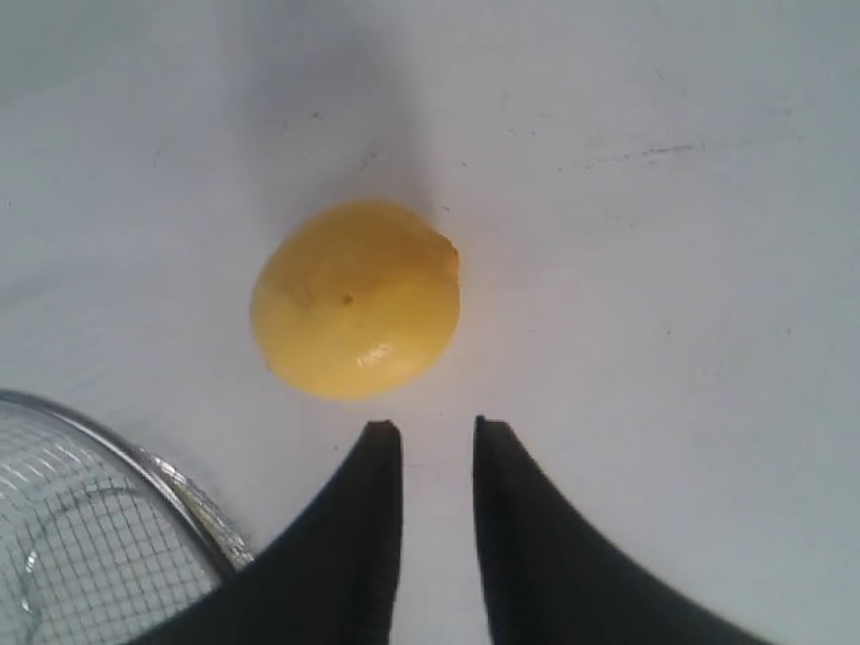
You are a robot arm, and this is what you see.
Operator: Tell me the along-axis distance from the gripper's tips to the yellow lemon near column 355, row 297. Report lengths in millimeters.
Robot: 53mm
Operator: How far across, left or right, is the yellow lemon near column 355, row 297 from the jaws? Report lengths in millimeters.
Robot: Left by 20mm
Operator: In the gripper's frame of reference, is the yellow lemon near column 355, row 297 up or down from the jaws' axis, and how much? Report lengths in millimeters.
Robot: Up by 13mm
